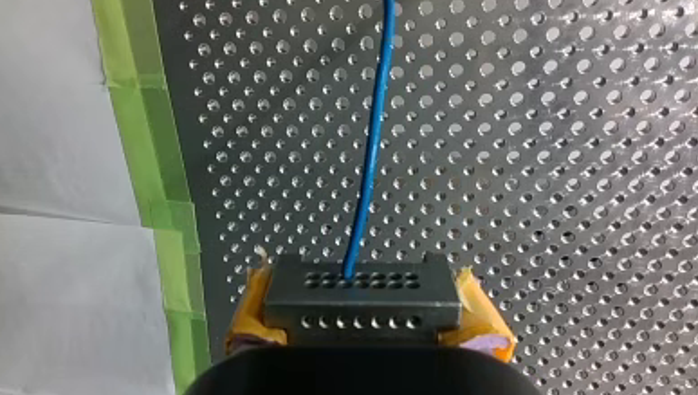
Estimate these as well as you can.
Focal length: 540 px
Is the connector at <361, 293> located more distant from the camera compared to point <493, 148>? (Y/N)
N
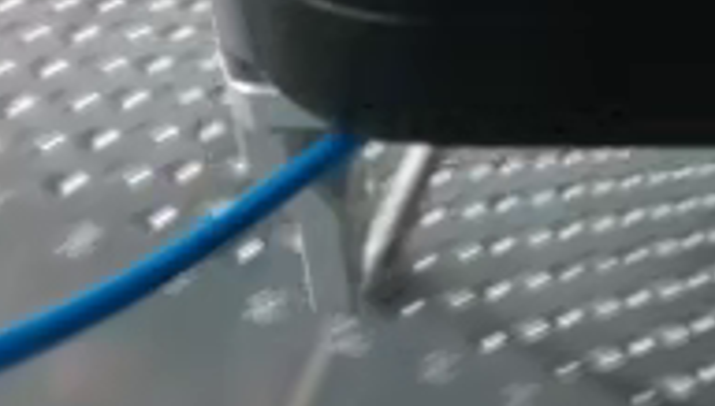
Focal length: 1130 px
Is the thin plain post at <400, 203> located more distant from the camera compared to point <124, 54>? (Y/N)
N
